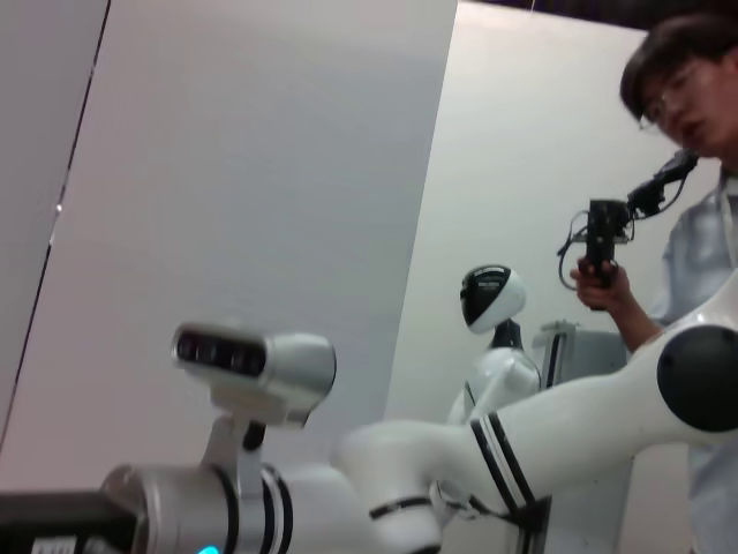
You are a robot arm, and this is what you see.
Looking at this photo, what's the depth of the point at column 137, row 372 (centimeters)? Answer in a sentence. It's about 77.6 cm away.
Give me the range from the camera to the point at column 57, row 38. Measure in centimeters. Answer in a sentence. It's 73.6 cm away.
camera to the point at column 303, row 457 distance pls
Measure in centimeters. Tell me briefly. 76.3 cm.
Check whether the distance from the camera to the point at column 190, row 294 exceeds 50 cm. Yes
